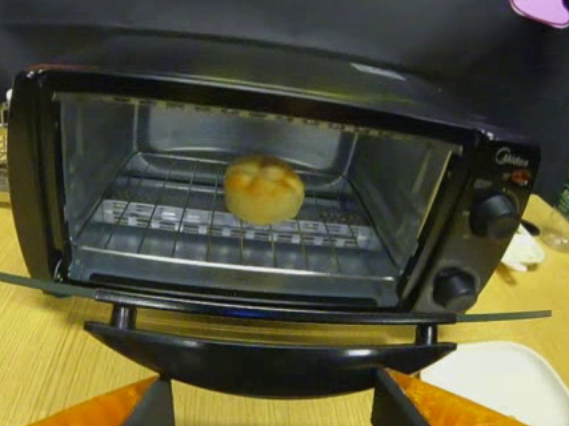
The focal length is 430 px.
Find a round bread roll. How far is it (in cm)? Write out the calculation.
Position in the image: (264, 188)
Edges: (224, 189), (304, 189)
Apparent size = 304 − 224 = 80 px
Real size ≈ 6.1 cm
Depth = focal length × real size ÷ apparent size = 430 × 6.1 ÷ 80 = 32.8 cm
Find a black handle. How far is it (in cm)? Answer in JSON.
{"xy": [276, 370], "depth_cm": 13.0}
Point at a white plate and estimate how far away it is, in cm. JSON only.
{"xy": [495, 374], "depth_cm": 27.2}
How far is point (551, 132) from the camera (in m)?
0.738
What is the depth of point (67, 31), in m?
0.551
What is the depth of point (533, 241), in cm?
45.3
